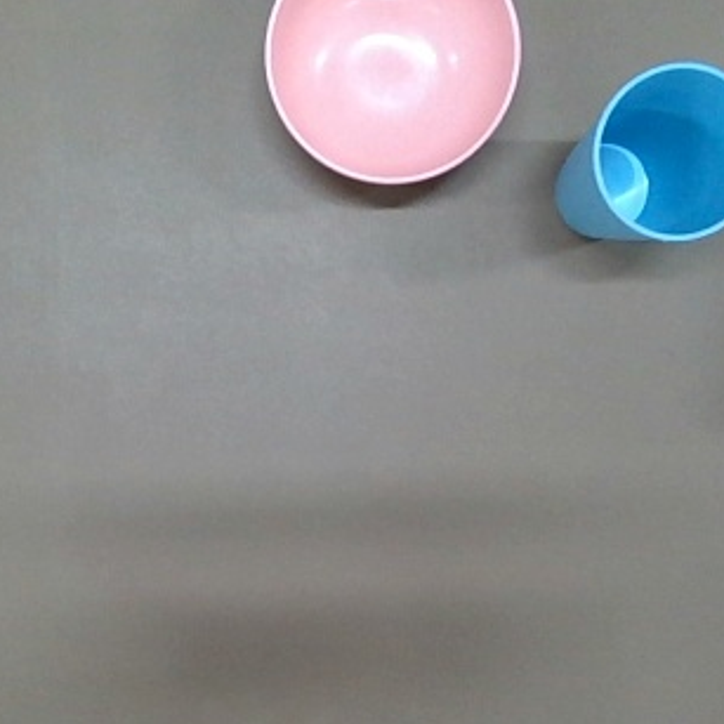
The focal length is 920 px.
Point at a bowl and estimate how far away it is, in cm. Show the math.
Pixel: (392, 50)
Opposite edges: (265, 51), (520, 51)
Span in pixels = 520 - 265 = 255 px
True span ≈ 13.7 cm
Distance = focal length * true span / span in pixels = 920 * 13.7 / 255 = 49.4 cm
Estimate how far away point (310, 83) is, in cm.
51.8
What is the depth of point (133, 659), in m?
0.575
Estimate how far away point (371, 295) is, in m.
0.549
